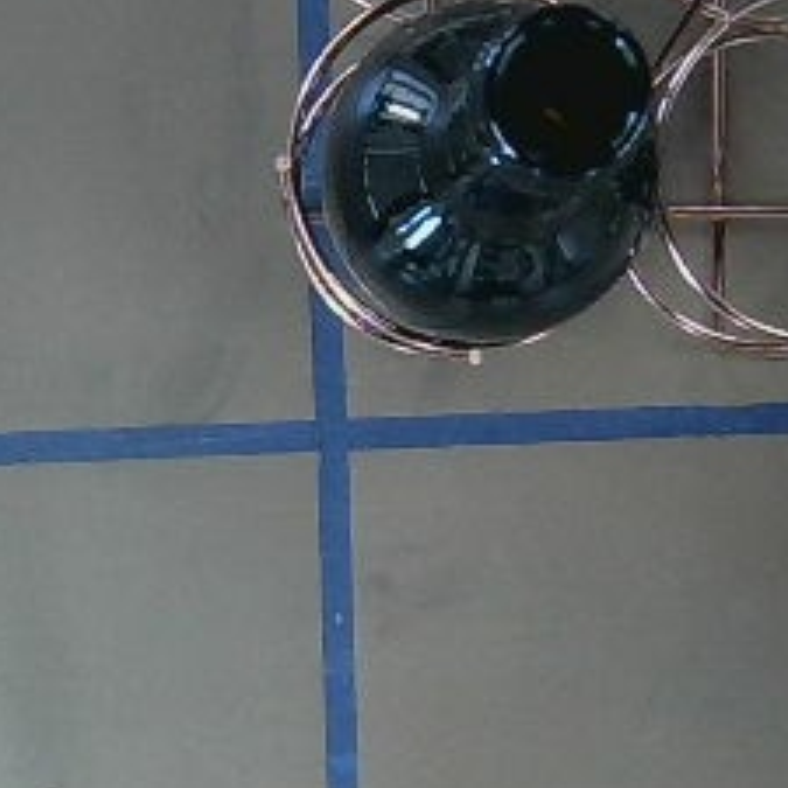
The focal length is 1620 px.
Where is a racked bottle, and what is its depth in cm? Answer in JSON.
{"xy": [492, 145], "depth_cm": 24.5}
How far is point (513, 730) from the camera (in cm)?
51.1
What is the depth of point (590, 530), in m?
0.505
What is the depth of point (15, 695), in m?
0.509
